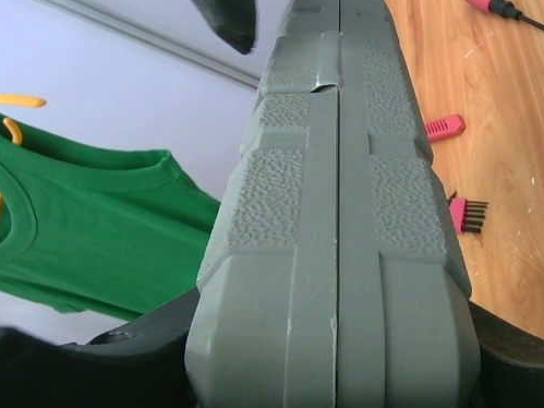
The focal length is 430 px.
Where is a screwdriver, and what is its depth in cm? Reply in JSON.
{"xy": [486, 0], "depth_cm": 45.1}
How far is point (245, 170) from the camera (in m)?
0.081
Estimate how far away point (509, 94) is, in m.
0.414
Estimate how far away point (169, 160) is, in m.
0.463
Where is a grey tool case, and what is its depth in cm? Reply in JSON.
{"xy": [346, 256], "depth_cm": 6.5}
